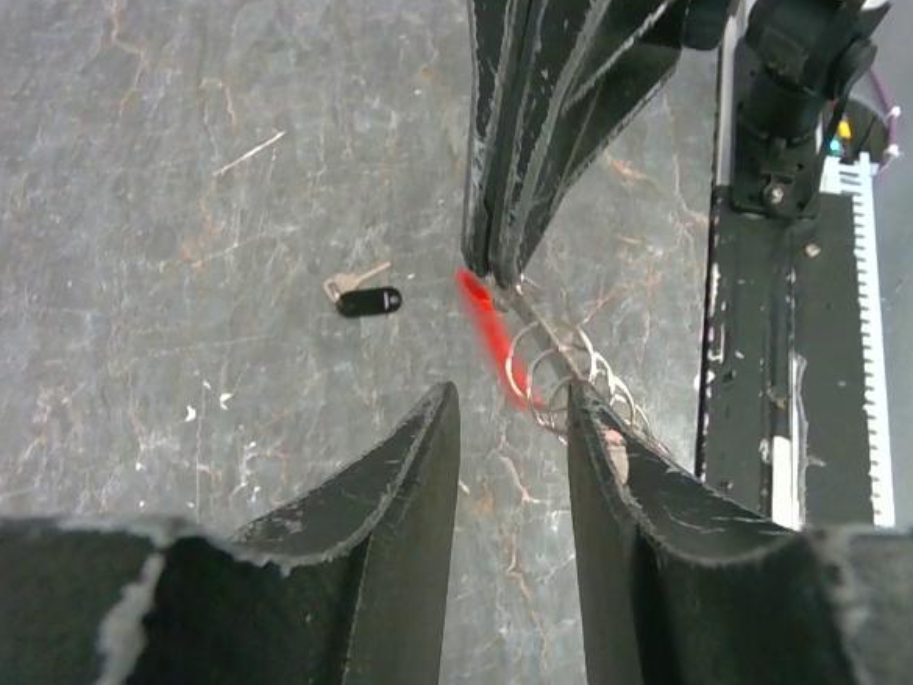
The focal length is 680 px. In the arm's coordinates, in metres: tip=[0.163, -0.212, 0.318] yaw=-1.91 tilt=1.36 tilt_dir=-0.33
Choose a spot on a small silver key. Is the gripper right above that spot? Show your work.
Small silver key: pixel (341, 283)
Spot straight below the gripper: (530, 569)
Error right in the picture: about -0.141 m
Error up in the picture: about 0.205 m
Picture right, in the arm's axes = (cos(yaw), sin(yaw)) = (cos(-1.91), sin(-1.91)) = (-0.333, -0.943)
Picture up, in the arm's axes = (-sin(yaw), cos(yaw)) = (0.943, -0.333)
Move = error right * picture right + error up * picture up = -0.141 * (-0.333, -0.943) + 0.205 * (0.943, -0.333) = (0.240, 0.065) m
Goal = tip + move = (0.163, -0.212) + (0.240, 0.065) = (0.403, -0.147) m
Length of the move = sqrt(0.240^2 + 0.065^2) = 0.249 m
Lined up (within 0.02 m)? 0.249 >= 0.02, so no
